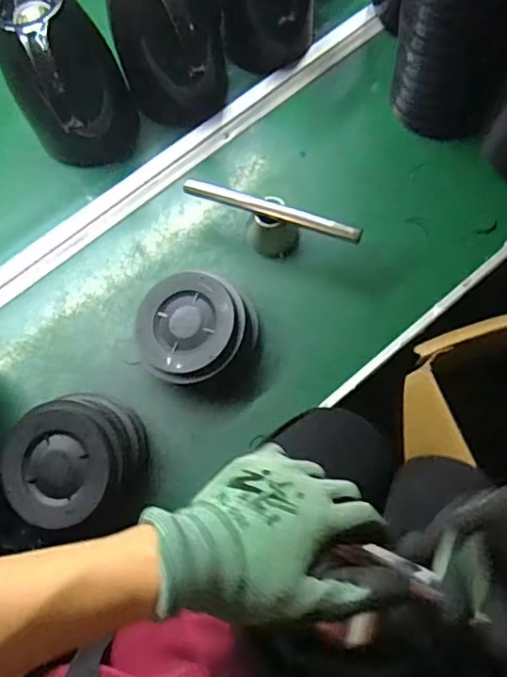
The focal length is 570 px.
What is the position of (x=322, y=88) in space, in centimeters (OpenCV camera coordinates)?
(8.9, -32.2, 71.7)

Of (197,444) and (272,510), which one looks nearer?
(272,510)

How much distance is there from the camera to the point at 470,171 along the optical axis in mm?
679

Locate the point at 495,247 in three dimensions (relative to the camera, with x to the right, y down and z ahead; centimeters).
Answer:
(27.8, -10.5, 64.9)

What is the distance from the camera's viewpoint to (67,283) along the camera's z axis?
677 millimetres

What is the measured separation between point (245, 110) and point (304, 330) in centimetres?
30.4

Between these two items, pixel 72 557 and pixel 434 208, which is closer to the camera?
pixel 72 557

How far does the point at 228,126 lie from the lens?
71.9 cm

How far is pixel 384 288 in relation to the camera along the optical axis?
25.51 inches

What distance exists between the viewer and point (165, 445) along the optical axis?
604 mm

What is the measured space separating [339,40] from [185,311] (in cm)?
43.8

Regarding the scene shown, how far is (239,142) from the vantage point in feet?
2.33

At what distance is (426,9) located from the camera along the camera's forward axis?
0.58 metres

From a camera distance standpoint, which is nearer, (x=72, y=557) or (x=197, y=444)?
(x=72, y=557)

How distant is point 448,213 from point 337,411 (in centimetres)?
27.1

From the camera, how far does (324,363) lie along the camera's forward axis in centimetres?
63.5

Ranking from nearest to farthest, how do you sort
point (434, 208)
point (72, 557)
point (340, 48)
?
point (72, 557) → point (434, 208) → point (340, 48)

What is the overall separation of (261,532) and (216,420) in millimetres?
287

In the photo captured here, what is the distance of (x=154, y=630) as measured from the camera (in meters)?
0.50

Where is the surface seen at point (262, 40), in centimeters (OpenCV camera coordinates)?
(1.2, -37.7, 70.1)

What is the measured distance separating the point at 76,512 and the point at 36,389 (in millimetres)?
162

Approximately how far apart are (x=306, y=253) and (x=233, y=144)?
0.18m

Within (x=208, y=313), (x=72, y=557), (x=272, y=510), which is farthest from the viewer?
(x=208, y=313)
